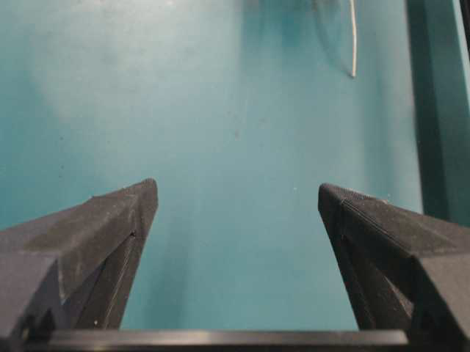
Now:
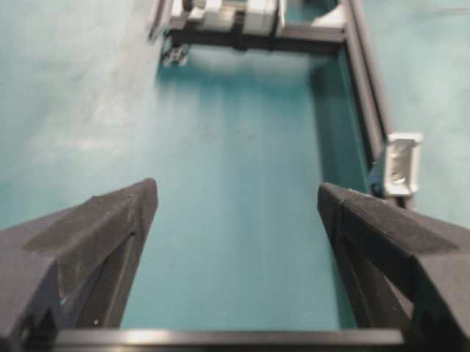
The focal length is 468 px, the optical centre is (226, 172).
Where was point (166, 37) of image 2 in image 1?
out of view
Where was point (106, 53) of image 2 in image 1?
out of view
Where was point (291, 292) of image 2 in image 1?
[369, 173]
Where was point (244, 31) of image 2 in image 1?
out of view
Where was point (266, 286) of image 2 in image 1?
[340, 164]
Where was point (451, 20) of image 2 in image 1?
out of view
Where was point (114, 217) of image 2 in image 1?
on the gripper
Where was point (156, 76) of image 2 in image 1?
out of view
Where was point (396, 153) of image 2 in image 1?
out of view
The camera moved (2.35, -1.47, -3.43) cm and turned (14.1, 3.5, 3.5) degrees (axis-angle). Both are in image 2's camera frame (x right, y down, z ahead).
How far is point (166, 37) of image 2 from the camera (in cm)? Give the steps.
Same point in image 1: out of view, so can't triangulate
Depth ≈ 40.7 cm
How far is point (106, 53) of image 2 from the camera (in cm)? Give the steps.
Same point in image 1: out of view, so can't triangulate
Depth ≈ 42.4 cm
